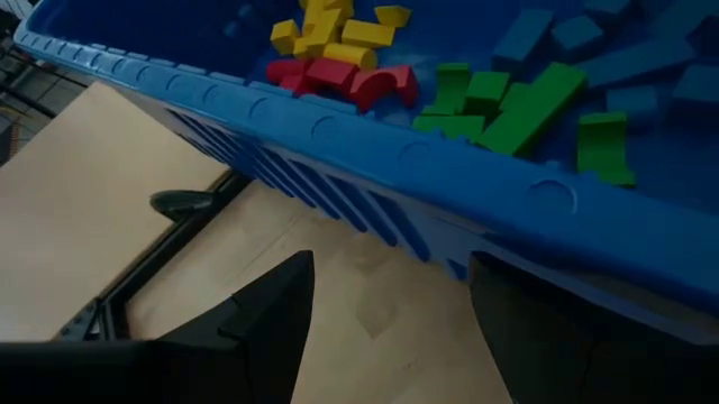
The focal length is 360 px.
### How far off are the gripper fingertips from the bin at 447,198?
0.031 metres

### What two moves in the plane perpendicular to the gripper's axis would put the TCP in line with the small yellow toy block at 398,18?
right 0.031 metres; up 0.117 metres

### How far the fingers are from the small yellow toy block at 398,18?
0.394 metres

